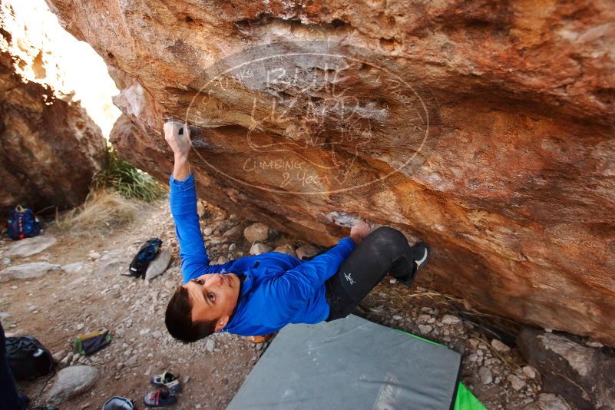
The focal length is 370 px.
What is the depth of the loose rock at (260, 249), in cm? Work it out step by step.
Opposite edges: (249, 253), (270, 247)
Physical size ≈ 22.7 cm
Size in the image = sqrt((270 - 249)^2 + (253 - 247)^2) = 22 px
Distance = focal length * physical size / size in the image = 370 * 22.7 / 22 = 381.8 cm
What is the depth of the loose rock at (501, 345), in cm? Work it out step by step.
Opposite edges: (491, 340), (508, 351)
Physical size ≈ 16.0 cm
Size in the image = sqrt((508 - 491)^2 + (351 - 340)^2) = 20 px
Distance = focal length * physical size / size in the image = 370 * 16.0 / 20 = 296.0 cm
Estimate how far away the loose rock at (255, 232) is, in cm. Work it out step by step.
Opposite edges: (243, 232), (270, 232)
Physical size ≈ 29.7 cm
Size in the image = 270 - 243 = 27 px
Distance = focal length * physical size / size in the image = 370 * 29.7 / 27 = 407.0 cm
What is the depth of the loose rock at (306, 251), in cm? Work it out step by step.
Opposite edges: (297, 257), (318, 249)
Physical size ≈ 23.3 cm
Size in the image = sqrt((318 - 297)^2 + (257 - 249)^2) = 22 px
Distance = focal length * physical size / size in the image = 370 * 23.3 / 22 = 391.9 cm
